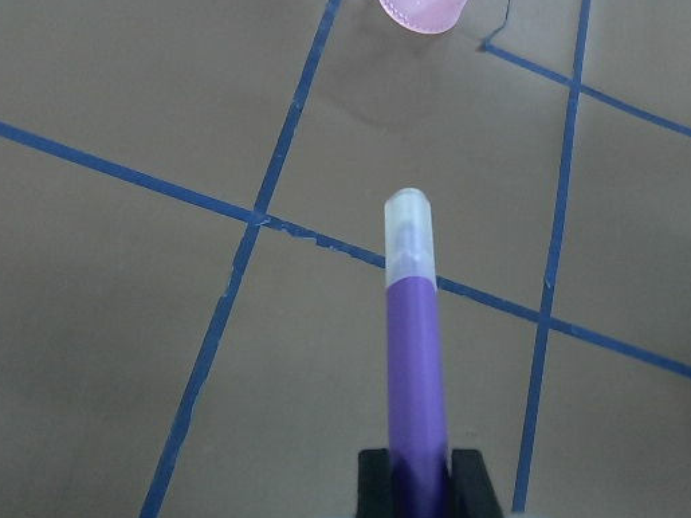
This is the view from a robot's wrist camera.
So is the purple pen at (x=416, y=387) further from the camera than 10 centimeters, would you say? yes
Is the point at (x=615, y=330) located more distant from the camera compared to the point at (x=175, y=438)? yes
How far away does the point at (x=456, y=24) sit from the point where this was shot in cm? 57.3 centimeters
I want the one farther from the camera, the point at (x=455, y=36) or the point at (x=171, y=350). the point at (x=455, y=36)
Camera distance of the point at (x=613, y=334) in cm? 51.4 centimeters
